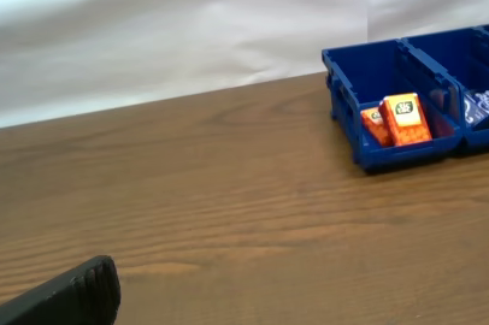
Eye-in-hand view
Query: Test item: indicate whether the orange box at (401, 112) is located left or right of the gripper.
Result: Right, judging by the image.
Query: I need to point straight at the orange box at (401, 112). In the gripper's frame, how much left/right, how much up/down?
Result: It's 8.4 cm right and 7.8 cm down in the gripper's frame.
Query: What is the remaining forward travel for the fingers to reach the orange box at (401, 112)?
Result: Something like 30.1 cm.
